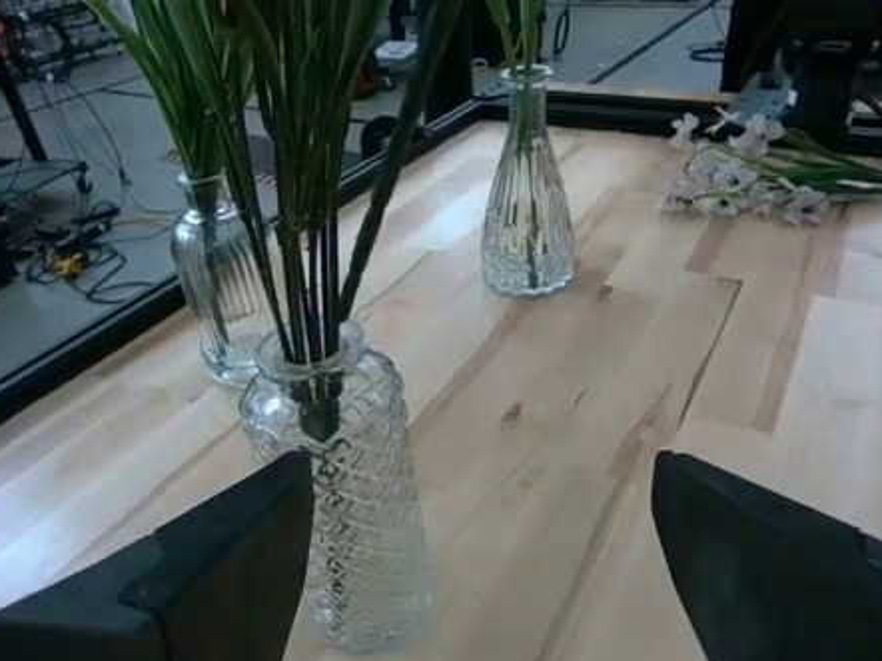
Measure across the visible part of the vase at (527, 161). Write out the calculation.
Real size ≈ 14.6 cm
Edge pixels: (527, 70), (527, 294)
Size in pixels = 294 - 70 = 224 px
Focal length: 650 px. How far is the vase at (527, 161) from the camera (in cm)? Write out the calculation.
Distance from the camera = focal length × real size / size in pixels = 650 × 14.6 / 224 = 42.4 cm
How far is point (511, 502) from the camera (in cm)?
31.6
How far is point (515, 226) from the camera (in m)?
0.45
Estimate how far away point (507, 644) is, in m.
0.26
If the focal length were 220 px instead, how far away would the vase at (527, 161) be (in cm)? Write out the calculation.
Distance from the camera = focal length × real size / size in pixels = 220 × 14.6 / 224 = 14.3 cm
